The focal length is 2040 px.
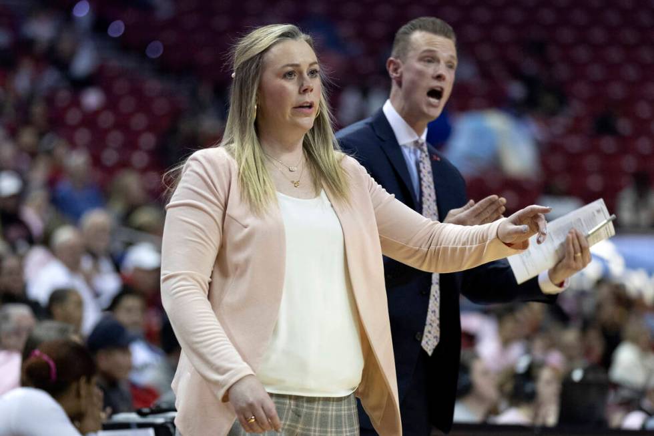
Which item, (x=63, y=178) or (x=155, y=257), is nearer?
(x=155, y=257)

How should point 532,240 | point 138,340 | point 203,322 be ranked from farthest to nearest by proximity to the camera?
point 138,340 > point 532,240 > point 203,322

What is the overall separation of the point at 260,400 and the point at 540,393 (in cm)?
679

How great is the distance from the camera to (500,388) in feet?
36.0

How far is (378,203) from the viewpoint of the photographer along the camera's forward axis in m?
5.31

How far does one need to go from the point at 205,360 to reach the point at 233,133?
0.87 m

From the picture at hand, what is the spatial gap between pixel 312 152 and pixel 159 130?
19347 millimetres

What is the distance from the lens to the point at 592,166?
81.0 feet

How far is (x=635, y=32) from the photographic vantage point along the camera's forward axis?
2897 centimetres

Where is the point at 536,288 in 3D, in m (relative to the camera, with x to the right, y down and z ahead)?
(0.69, 0.23, 6.73)

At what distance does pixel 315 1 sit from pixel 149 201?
8.99 m

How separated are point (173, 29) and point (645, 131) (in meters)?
6.60

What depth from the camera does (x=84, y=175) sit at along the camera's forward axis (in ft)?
62.2

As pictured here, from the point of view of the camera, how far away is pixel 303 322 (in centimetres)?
455

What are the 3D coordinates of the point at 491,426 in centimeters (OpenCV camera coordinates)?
(66, 84, 818)

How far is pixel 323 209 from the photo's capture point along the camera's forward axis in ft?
15.8

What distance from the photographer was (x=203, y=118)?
23.9 meters

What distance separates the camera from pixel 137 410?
7.41 m

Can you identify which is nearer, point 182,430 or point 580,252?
point 182,430

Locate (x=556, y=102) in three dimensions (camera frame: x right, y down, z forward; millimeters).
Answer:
(2987, -1504, 26562)

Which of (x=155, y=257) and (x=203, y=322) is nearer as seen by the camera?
(x=203, y=322)

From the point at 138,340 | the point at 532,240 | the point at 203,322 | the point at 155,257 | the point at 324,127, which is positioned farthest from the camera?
the point at 155,257

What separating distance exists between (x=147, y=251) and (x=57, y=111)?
332 inches
